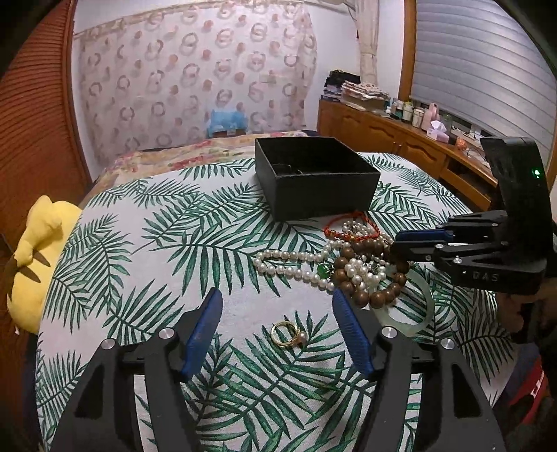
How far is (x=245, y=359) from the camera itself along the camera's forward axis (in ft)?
0.429

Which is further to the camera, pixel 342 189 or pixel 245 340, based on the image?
pixel 342 189

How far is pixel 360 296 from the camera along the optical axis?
0.151 meters

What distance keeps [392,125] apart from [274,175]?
1511 millimetres

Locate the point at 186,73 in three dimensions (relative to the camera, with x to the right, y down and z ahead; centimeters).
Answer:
(-82.5, -146.4, 136.8)

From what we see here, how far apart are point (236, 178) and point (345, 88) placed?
1.833 m

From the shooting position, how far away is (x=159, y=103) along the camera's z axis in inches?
57.17

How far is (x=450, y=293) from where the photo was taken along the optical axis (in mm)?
169

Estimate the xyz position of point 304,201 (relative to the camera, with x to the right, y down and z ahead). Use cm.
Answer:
(2.8, -3.7, 22.7)

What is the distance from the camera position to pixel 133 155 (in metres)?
1.075

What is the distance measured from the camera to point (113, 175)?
891 mm

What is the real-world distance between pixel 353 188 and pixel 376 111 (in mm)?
1714

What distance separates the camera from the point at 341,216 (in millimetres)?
253

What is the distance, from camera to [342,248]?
19.4 cm

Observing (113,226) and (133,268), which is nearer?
(133,268)

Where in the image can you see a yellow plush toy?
[38,257]

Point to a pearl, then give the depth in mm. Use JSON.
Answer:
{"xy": [287, 335], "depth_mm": 146}

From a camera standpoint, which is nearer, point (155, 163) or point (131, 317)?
point (131, 317)

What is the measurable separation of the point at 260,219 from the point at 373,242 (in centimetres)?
12.5
